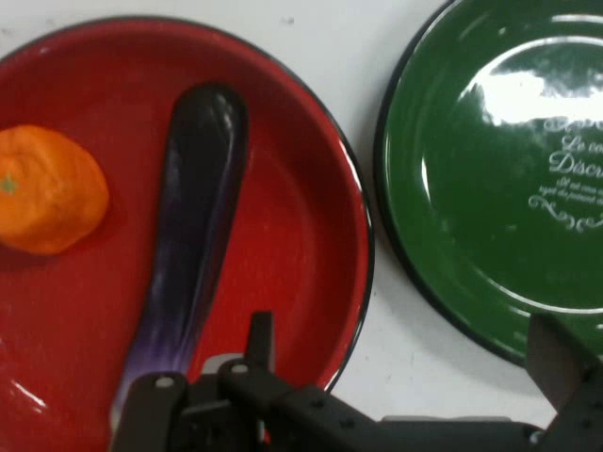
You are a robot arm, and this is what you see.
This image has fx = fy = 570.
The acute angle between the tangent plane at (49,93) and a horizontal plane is 50 deg.
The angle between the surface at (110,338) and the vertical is 90 deg.
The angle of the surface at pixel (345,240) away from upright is 34 deg.
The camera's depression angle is 84 deg.
